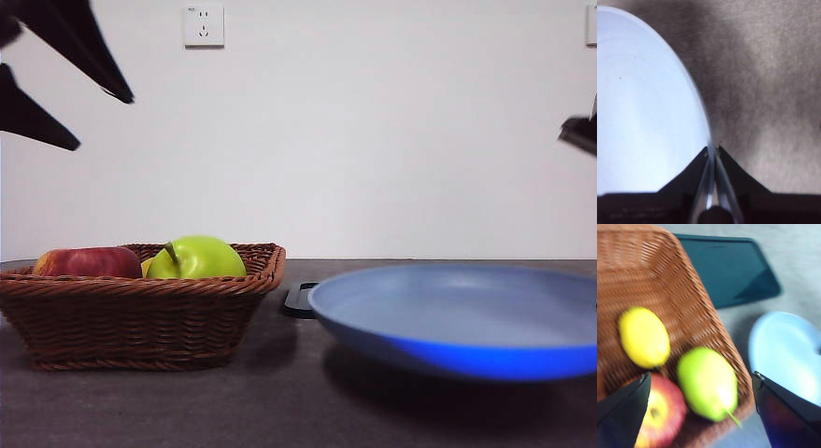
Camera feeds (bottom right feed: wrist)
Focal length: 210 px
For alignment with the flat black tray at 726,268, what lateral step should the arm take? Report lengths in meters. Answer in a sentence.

The lateral shift required before the jaws line up with the flat black tray at 726,268 is 0.050 meters right.

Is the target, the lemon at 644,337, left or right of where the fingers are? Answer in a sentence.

Relative to the end effector, the lemon at 644,337 falls on the left.

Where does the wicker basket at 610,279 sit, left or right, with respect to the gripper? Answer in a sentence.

To reach the wicker basket at 610,279, the hand has to go left.

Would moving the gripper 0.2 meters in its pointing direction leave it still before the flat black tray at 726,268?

yes

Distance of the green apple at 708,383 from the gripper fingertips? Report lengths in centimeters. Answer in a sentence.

The green apple at 708,383 lies roughly 10.9 centimeters from the fingertips.

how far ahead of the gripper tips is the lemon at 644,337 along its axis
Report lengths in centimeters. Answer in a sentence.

In the gripper's forward direction, the gap from the tips to the lemon at 644,337 measures 11.4 centimeters.

